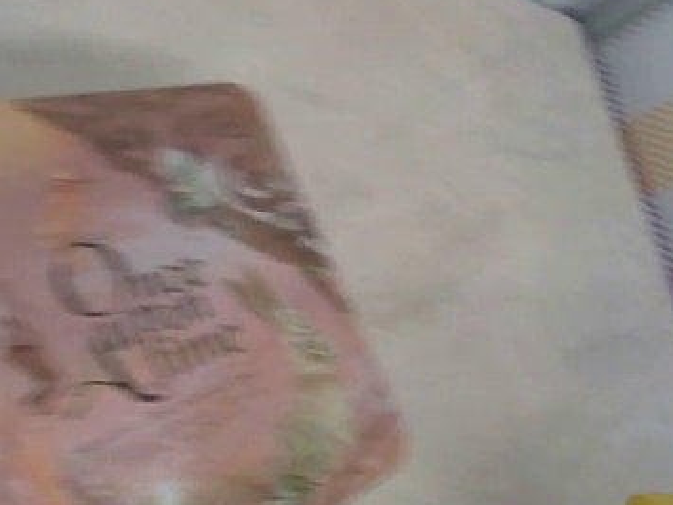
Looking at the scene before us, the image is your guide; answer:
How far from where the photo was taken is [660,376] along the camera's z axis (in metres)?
0.66

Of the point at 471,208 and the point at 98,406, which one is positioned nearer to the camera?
the point at 98,406

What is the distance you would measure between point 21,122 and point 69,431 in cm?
10.7

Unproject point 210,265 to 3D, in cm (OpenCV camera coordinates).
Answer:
(-4.8, 0.5, 28.2)

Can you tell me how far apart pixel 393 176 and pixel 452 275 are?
3.09 inches

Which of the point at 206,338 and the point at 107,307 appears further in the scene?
the point at 206,338

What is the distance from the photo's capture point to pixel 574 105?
742mm

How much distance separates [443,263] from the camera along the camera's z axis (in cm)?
51.7

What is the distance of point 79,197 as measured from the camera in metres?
0.26

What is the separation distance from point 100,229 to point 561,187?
1.623ft

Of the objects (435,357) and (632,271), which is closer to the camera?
(435,357)

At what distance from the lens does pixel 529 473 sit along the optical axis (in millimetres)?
495

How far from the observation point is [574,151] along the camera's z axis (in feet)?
2.32

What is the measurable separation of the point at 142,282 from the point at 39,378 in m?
0.05

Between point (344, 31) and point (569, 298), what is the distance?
0.887 ft

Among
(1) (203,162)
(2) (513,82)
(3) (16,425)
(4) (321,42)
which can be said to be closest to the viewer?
(3) (16,425)

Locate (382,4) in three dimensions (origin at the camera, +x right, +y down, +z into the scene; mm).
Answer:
(35, -193, 587)

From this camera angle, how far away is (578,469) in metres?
0.53

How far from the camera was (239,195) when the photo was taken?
303mm

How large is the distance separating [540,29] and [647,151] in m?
0.19

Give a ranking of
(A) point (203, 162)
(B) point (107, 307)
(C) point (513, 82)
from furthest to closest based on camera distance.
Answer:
(C) point (513, 82)
(A) point (203, 162)
(B) point (107, 307)

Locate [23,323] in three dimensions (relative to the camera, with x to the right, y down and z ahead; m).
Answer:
(-0.098, 0.022, 0.226)

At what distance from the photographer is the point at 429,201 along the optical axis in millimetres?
533
